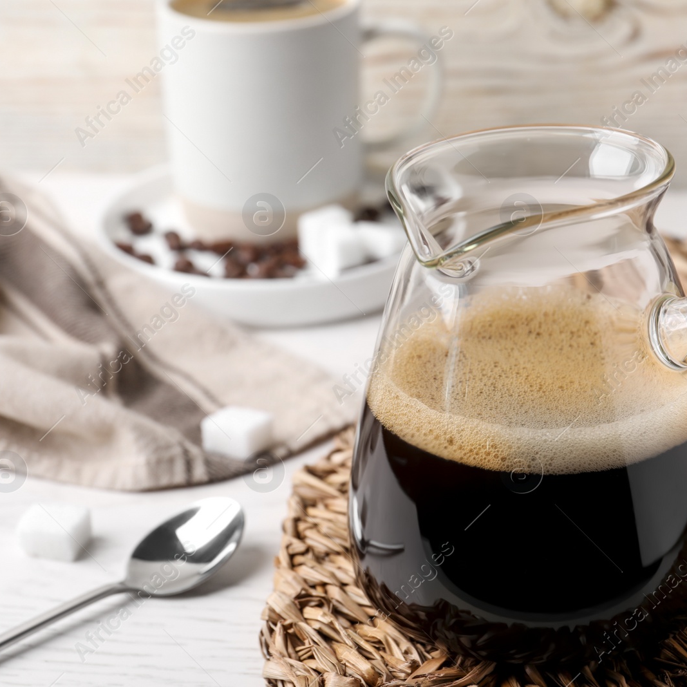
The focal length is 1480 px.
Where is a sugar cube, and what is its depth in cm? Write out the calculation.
Position in the image: (55, 530)
Opposite edges: (17, 534), (91, 528)
Size in pixels = sqrt((91 - 17)**2 + (534 - 528)**2) = 74 px
Physical size ~ 2.2 cm
Depth = focal length * physical size / size in pixels = 1480 * 2.2 / 74 = 44.0 cm
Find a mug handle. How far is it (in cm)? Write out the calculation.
Position in the image: (432, 77)
Opposite edges: (399, 20), (416, 132)
Size in pixels = sqrt((416 - 399)**2 + (132 - 20)**2) = 113 px
Physical size ~ 4.7 cm
Depth = focal length * physical size / size in pixels = 1480 * 4.7 / 113 = 61.6 cm
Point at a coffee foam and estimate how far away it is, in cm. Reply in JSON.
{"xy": [538, 385], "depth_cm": 35.8}
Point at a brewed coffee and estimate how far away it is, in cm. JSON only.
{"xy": [542, 481], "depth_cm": 35.1}
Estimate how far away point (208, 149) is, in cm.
58.1
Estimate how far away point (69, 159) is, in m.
0.73
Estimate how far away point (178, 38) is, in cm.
56.5
